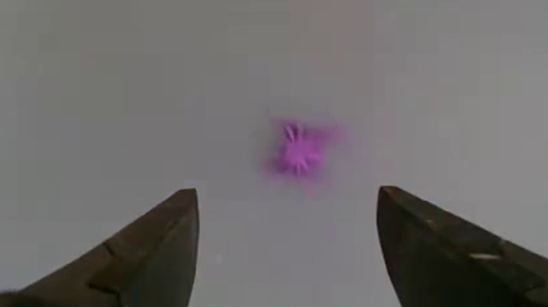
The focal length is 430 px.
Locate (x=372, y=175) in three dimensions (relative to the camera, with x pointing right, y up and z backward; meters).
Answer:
(0.038, -0.008, -0.168)

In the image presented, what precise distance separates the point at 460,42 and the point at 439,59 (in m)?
0.01

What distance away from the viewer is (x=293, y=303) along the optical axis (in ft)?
0.57

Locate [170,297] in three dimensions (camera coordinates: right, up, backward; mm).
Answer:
(-19, -27, -79)

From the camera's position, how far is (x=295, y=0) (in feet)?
0.48

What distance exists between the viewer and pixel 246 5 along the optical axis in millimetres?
142

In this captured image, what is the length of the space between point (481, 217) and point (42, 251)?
17.3 centimetres

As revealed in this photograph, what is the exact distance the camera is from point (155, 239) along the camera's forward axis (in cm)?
7.6

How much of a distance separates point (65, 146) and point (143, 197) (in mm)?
32

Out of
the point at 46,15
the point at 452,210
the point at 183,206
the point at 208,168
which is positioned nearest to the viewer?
the point at 183,206

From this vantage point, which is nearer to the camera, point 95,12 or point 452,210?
point 95,12

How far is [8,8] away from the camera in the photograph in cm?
12.5

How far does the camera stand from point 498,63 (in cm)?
16.9

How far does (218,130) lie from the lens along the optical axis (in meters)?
0.15

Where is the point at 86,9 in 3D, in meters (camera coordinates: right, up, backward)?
(-0.060, 0.046, -0.131)

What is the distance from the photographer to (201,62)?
5.63 inches

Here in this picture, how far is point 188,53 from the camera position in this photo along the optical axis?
0.463 feet

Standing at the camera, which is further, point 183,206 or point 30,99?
point 30,99

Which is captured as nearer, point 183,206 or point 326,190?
point 183,206

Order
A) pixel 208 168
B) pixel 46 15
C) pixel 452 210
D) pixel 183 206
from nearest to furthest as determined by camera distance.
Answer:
pixel 183 206, pixel 46 15, pixel 208 168, pixel 452 210

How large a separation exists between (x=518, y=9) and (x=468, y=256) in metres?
0.13

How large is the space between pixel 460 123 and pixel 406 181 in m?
0.03

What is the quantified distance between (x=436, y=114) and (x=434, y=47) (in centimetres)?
2.6
